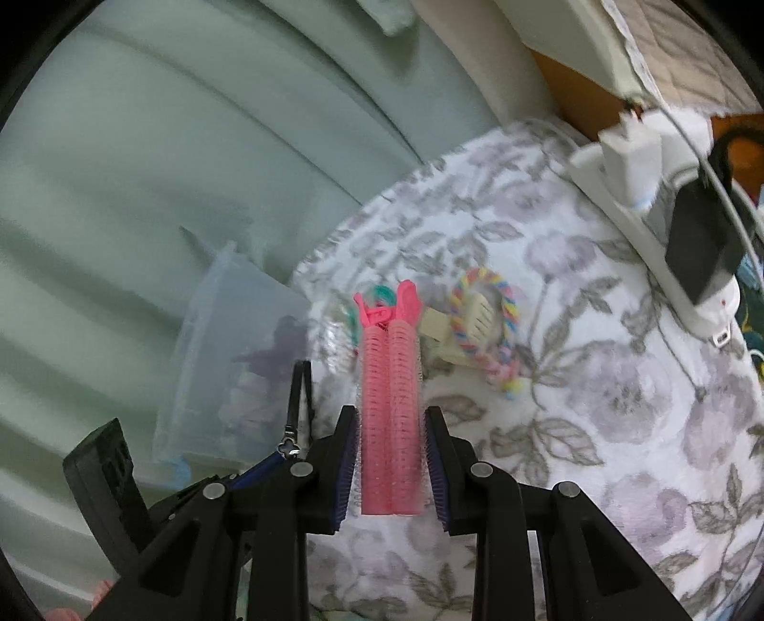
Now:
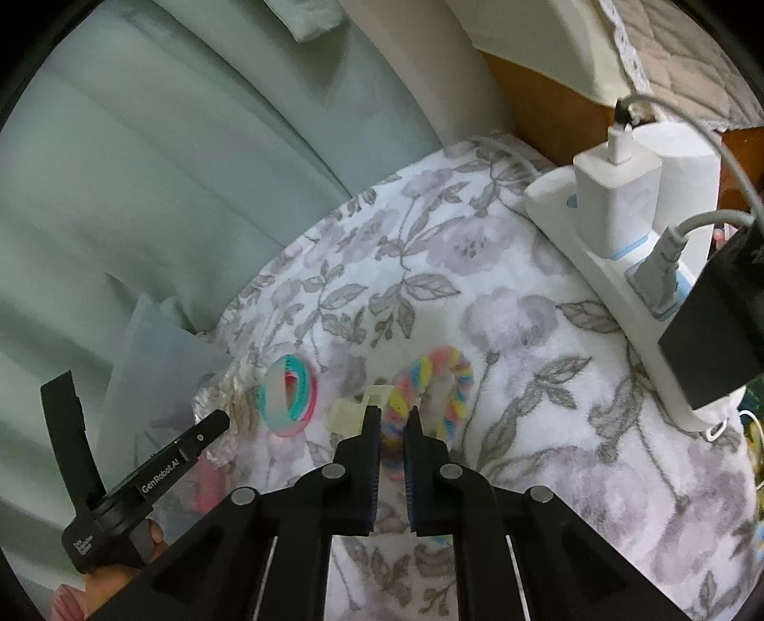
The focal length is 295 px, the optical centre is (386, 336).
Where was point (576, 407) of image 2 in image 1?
[612, 313]
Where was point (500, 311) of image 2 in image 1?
[553, 247]
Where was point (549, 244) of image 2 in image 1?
[588, 200]
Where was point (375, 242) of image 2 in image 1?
[448, 200]
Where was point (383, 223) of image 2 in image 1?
[454, 185]
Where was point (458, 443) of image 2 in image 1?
[525, 341]
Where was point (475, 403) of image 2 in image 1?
[537, 311]
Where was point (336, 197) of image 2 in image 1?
[411, 164]
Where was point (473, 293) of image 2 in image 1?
[532, 235]
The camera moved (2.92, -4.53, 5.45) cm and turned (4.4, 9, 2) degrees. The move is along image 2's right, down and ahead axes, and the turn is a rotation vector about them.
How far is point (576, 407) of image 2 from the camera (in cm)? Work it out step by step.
Same point in image 1: (612, 313)
Lens distortion: too large to triangulate
Depth ~ 12.7 cm
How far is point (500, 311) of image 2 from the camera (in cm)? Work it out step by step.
Same point in image 1: (553, 247)
Lens distortion: too large to triangulate
Depth ~ 17.7 cm
